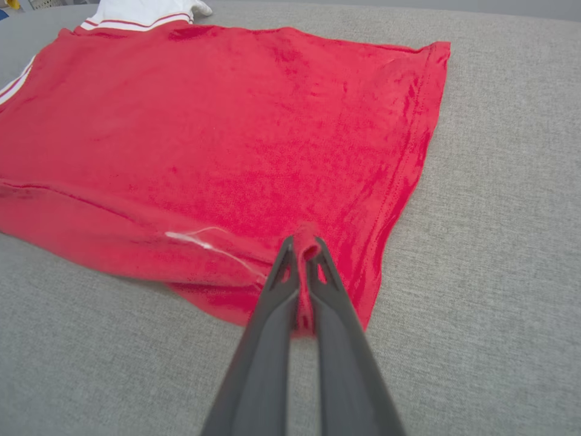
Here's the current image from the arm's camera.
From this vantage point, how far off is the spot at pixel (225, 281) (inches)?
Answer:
Roughly 6.5 inches from the viewpoint.
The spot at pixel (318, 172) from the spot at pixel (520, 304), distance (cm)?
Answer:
roughly 13.3 centimeters
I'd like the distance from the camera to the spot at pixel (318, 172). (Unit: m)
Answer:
Roughly 0.195 meters.
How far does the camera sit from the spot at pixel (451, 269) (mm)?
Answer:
The spot at pixel (451, 269) sits about 162 millimeters away.
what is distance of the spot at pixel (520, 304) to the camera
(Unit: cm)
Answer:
Roughly 14.9 centimeters from the viewpoint.
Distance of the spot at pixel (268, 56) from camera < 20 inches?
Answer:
Yes
